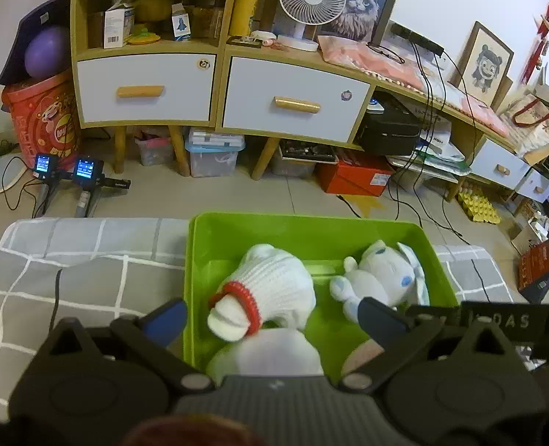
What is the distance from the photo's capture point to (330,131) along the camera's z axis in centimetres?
74.6

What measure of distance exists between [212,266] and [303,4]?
0.748 meters

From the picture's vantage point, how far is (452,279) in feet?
1.088

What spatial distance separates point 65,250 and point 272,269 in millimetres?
233

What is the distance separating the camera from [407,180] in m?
1.026

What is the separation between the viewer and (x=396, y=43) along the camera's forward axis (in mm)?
768

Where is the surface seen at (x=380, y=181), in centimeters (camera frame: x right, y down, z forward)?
(37.6, -15.1, 91.5)

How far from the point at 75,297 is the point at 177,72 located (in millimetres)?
565

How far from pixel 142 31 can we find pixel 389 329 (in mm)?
773

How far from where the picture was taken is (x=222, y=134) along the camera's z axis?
73.7 cm

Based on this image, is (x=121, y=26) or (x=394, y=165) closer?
(x=121, y=26)

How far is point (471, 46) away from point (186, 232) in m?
1.280

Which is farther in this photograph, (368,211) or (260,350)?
(368,211)

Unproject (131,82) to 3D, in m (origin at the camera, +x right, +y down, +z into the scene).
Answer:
(-0.355, -0.356, 0.551)

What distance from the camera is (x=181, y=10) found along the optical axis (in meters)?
0.548

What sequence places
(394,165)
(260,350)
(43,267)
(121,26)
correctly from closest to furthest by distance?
(260,350)
(43,267)
(121,26)
(394,165)

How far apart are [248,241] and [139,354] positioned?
0.679 feet

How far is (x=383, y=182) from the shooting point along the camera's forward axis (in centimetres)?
92.2

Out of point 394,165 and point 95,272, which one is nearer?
point 95,272

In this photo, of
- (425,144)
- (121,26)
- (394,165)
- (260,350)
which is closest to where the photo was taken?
(260,350)

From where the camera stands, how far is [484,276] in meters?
0.351

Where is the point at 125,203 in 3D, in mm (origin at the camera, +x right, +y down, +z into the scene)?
(-436, -61, 716)

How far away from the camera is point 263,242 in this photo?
0.901 feet
